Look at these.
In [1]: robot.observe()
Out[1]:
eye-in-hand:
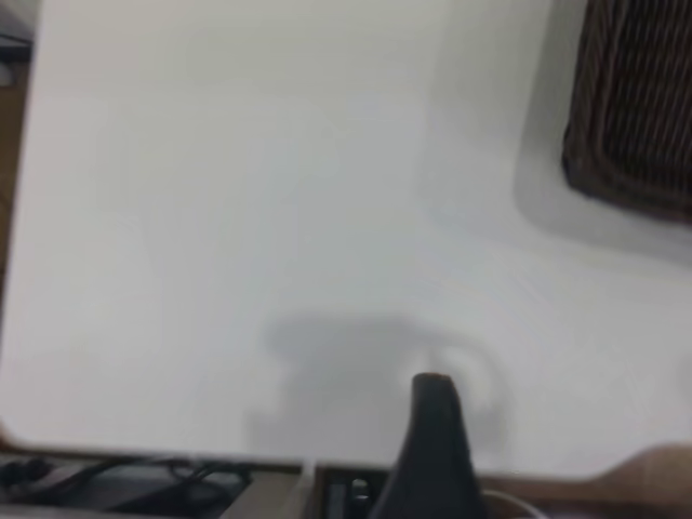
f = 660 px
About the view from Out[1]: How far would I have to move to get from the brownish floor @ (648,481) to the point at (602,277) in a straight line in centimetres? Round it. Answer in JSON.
{"estimate_cm": 13}
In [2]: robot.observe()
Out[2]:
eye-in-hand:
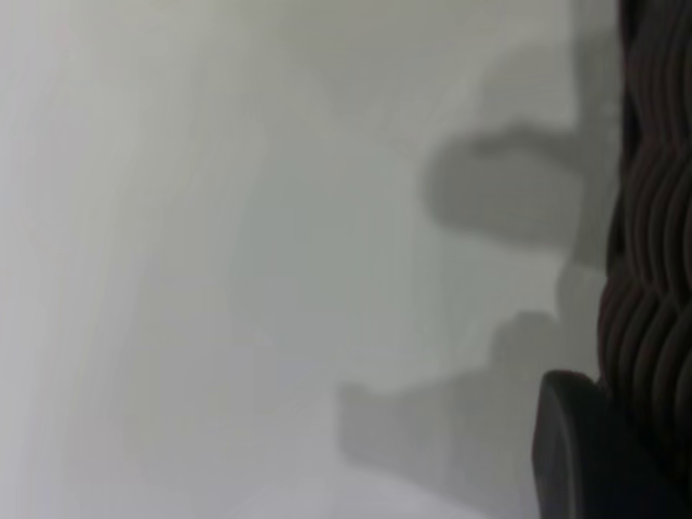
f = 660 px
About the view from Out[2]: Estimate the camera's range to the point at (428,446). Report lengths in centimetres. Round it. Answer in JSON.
{"estimate_cm": 20}
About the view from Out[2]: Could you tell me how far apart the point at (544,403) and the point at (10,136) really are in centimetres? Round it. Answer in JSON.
{"estimate_cm": 19}
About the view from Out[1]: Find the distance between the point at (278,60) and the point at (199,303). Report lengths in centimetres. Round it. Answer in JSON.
{"estimate_cm": 18}
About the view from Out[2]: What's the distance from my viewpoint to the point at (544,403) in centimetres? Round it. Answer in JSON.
{"estimate_cm": 12}
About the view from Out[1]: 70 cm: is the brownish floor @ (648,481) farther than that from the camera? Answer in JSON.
{"estimate": false}
